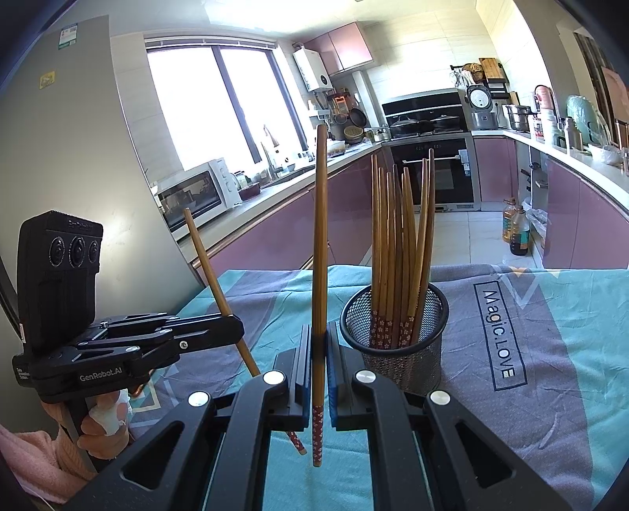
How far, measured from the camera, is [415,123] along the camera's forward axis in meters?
1.844

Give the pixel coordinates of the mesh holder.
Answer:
[395,342]

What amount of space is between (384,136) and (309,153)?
855 millimetres

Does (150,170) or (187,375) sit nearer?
(187,375)

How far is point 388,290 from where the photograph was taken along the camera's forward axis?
197 millimetres

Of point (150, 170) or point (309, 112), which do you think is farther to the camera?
point (309, 112)

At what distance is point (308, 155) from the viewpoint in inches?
81.78

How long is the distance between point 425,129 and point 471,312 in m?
2.282

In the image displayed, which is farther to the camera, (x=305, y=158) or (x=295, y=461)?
(x=305, y=158)

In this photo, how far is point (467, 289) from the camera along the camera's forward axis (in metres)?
0.270

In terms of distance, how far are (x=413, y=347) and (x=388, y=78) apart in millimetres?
2876

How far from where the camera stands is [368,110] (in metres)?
2.219

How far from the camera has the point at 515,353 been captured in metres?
0.170

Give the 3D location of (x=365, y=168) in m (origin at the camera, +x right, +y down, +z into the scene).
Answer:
(0.388, -0.831, 1.774)

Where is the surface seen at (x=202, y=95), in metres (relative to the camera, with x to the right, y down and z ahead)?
(-0.805, -1.242, 1.217)

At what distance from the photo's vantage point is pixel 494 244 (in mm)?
1416

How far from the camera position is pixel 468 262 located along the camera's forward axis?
4.496ft

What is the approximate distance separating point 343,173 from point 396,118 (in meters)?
1.323
